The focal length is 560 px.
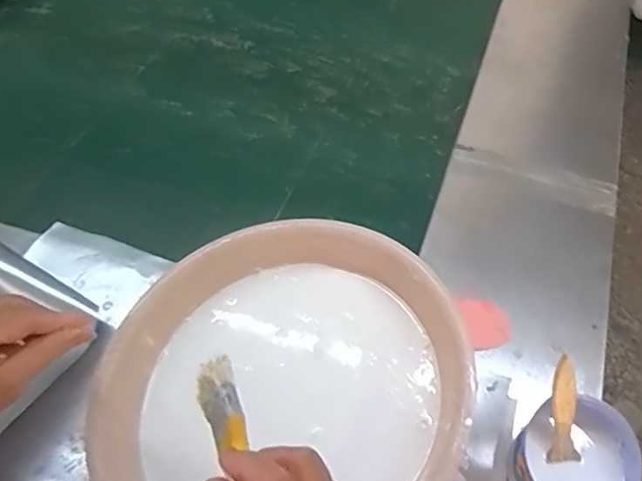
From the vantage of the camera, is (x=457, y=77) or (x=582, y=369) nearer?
(x=582, y=369)

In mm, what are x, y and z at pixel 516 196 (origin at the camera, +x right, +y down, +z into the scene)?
(278, -62, 747)

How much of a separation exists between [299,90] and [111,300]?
41.8 cm

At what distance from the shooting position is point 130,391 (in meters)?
0.535

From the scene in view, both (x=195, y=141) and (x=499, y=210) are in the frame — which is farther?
(x=195, y=141)

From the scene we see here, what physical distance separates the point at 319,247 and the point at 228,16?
632mm

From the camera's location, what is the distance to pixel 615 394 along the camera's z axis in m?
1.295

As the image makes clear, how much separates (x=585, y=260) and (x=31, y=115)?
0.815 metres

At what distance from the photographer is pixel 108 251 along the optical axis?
75.3 cm

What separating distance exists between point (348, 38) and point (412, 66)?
0.134m

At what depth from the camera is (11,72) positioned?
37.96 inches

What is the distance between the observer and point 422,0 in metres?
1.032

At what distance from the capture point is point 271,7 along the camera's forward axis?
1038mm

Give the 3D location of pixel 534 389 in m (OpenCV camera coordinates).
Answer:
(0.239, 0.165, 0.600)

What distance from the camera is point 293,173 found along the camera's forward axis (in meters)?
0.825

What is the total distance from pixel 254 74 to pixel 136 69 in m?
0.183

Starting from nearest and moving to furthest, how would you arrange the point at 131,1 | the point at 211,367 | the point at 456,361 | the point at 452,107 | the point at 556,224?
the point at 211,367 < the point at 456,361 < the point at 556,224 < the point at 452,107 < the point at 131,1

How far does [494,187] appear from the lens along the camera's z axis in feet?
2.480

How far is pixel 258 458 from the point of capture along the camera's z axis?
0.376 meters

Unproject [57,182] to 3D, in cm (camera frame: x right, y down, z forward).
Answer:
(-34.8, -8.7, 87.0)

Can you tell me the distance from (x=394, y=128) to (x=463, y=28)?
0.909 feet

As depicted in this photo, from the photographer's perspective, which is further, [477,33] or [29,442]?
[477,33]

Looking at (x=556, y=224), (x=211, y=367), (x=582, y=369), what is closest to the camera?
(x=211, y=367)
